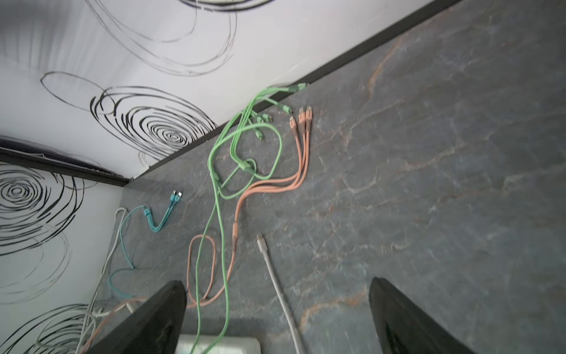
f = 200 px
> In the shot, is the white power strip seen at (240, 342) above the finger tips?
No.
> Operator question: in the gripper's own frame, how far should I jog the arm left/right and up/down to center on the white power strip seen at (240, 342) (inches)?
It's 1.8in left and 7.6in down in the gripper's frame.
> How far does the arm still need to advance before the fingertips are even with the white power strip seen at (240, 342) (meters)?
Around 0.070m forward.
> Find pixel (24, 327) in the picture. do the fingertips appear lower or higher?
The fingertips are higher in the picture.
